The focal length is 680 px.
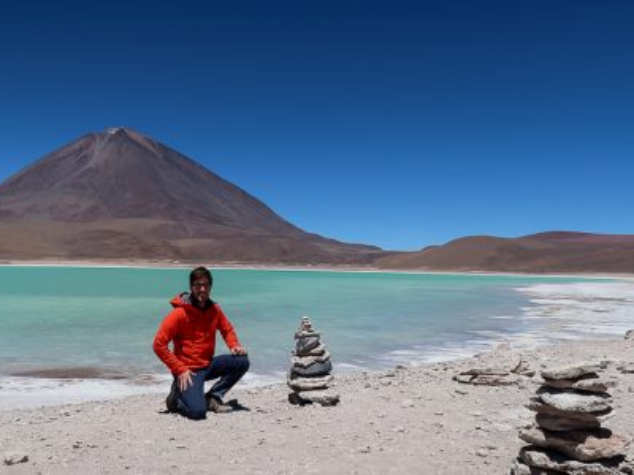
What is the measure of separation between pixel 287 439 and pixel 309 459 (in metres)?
0.55

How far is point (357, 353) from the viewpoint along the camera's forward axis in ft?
39.6

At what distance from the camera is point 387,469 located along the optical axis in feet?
15.1

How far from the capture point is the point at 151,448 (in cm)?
499

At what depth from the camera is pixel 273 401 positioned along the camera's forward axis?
7.00 meters

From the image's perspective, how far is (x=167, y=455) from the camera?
15.9 feet

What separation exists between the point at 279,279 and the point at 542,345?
1776 inches

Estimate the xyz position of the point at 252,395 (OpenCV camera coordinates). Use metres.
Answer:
(-0.72, 1.75, 7.47)

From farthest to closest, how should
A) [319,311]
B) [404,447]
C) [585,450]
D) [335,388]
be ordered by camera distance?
[319,311]
[335,388]
[404,447]
[585,450]

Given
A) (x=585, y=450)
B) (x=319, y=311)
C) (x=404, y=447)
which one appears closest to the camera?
(x=585, y=450)

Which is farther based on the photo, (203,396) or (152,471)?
(203,396)

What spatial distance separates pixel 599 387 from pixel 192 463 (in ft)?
8.84

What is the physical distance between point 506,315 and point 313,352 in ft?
51.5

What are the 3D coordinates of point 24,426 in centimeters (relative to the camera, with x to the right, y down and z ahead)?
(-250, 162, 559)

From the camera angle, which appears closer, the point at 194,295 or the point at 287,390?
the point at 194,295

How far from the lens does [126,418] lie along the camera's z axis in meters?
5.88

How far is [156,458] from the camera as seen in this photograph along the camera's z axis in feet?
15.7

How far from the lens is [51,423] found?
572 cm

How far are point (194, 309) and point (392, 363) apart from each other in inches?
227

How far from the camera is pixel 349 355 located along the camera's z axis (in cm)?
1185

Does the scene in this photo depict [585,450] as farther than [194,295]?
No

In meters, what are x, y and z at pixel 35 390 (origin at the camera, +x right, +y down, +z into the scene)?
(-3.47, 1.89, 8.08)

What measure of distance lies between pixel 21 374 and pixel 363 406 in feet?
17.3
